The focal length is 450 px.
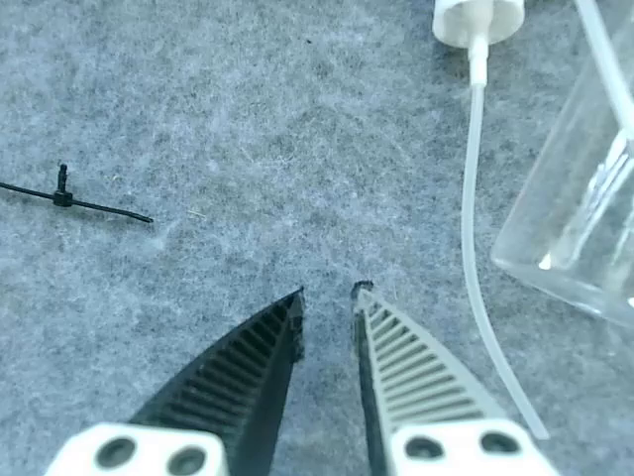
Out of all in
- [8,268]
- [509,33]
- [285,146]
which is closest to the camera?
[509,33]

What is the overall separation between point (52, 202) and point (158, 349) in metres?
0.065

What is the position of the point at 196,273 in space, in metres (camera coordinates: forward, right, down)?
(0.145, -0.039, 0.012)

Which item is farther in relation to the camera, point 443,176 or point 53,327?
point 53,327

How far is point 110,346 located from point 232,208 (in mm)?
63

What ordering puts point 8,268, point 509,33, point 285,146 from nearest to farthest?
point 509,33 < point 285,146 < point 8,268

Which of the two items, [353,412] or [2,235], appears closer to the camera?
[353,412]

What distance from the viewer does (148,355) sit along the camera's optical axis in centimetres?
14.8

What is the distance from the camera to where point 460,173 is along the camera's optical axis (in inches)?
5.10

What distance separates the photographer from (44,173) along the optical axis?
160 mm

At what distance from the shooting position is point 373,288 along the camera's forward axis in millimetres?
133

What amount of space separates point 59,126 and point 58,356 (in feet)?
0.264

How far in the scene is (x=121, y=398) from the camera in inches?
5.88

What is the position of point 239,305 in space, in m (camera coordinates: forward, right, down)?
(0.142, -0.025, 0.022)

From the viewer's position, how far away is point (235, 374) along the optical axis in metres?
0.095

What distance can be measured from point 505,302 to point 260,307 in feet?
0.237

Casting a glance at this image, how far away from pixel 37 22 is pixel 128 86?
0.157 ft

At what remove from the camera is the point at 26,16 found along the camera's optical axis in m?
0.165

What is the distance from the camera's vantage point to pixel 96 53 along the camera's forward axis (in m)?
0.157

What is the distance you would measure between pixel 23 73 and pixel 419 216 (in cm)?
15.2

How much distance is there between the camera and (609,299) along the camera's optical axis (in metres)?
0.119

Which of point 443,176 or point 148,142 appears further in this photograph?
point 148,142

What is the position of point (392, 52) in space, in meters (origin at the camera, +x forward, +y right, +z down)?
(0.135, 0.023, -0.056)
